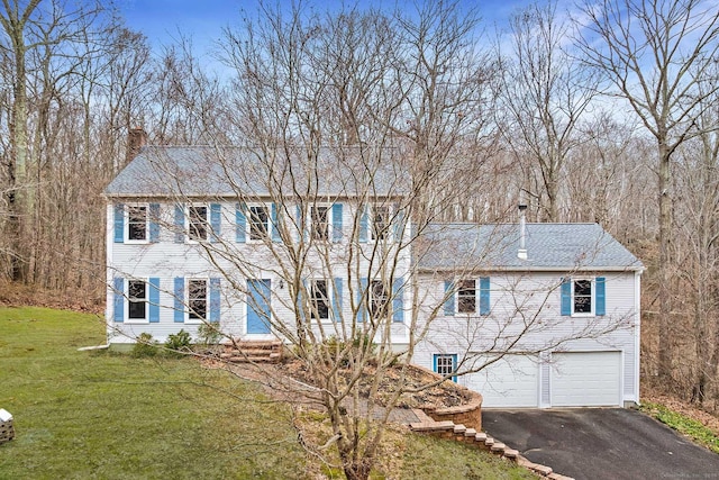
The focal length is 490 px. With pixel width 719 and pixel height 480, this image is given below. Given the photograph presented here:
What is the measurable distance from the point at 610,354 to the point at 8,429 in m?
14.4

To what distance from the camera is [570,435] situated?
38.6 ft

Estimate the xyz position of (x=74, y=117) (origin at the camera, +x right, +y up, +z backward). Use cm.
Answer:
(-1440, 619, -2497)

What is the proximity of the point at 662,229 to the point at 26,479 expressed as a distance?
17957mm

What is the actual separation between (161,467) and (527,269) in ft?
35.4

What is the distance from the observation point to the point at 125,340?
1397 centimetres

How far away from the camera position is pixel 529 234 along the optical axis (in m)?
15.7

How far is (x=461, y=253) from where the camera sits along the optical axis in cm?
959

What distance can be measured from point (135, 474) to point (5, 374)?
626 centimetres

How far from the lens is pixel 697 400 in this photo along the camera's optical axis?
583 inches

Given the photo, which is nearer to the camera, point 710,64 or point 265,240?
point 265,240

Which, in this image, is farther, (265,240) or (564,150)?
(564,150)

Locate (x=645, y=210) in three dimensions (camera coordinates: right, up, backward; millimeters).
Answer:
(17134, 1750, -29594)

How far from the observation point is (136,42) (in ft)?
68.9

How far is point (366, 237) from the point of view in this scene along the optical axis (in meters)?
12.4

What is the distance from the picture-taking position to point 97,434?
24.5 feet

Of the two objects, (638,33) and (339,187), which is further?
(638,33)

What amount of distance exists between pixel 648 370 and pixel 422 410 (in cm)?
1076

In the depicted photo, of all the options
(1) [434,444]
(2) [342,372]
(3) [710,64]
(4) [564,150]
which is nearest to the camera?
(1) [434,444]

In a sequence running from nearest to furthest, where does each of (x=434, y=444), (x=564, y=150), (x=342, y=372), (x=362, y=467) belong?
1. (x=362, y=467)
2. (x=434, y=444)
3. (x=342, y=372)
4. (x=564, y=150)

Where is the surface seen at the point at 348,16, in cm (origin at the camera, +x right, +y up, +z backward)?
(-14, 296, -654)

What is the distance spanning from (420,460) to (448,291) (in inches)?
121

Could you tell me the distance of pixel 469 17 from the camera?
753cm
